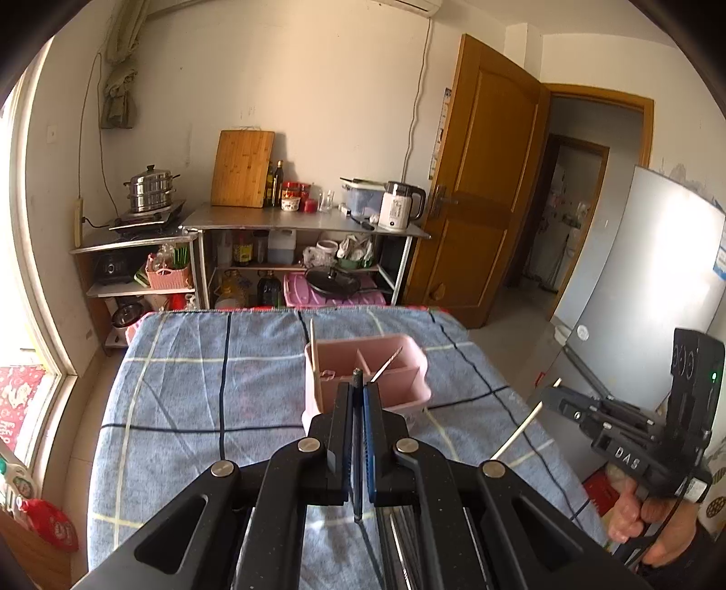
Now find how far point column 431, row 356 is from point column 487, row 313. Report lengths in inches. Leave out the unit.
67.3
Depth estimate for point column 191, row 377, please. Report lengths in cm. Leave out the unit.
41.7
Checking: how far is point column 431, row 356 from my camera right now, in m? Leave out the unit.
0.583
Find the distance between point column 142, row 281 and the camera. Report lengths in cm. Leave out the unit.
104.8
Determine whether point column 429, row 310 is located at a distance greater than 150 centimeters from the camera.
No.
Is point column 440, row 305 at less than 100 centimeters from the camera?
No.
